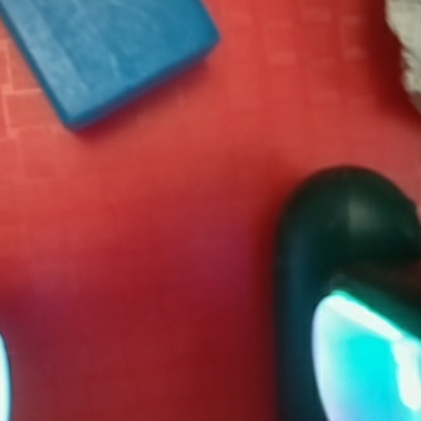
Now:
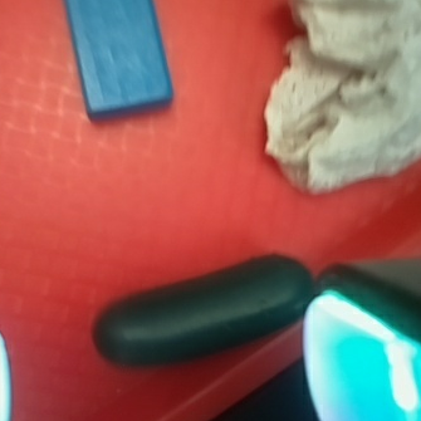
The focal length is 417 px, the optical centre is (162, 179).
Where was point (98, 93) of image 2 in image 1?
[73, 78]
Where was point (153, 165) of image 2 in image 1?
[208, 173]
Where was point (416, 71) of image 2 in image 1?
out of view
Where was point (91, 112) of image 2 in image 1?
[70, 119]
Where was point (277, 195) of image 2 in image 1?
out of view
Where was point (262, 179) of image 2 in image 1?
[392, 138]
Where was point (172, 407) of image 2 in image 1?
out of view
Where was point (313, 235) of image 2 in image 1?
out of view
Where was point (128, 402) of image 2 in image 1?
out of view
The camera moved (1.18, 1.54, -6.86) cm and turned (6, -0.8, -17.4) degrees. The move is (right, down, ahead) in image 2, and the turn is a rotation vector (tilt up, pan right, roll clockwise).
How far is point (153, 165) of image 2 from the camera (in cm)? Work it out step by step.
Same point in image 1: (208, 173)
Lens distortion: small
Corrected for the turn = (208, 173) rotated by (-6, 0.8, 17.4) degrees = (207, 231)
Disparity in y = 231 - 165 = 66 px
Pixels from centre = 231 - 179 = 52 px
Depth = (focal length * move down - pixels from centre * move ahead) / disparity = (417 * 1.54 - 52 * (-6.86)) / 66 = (642.18 - (-356.72)) / 66 = 998.9 / 66 = 15.1 cm
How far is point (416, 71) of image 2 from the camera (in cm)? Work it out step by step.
Same point in image 1: out of view, so can't triangulate
Depth: about 11.9 cm
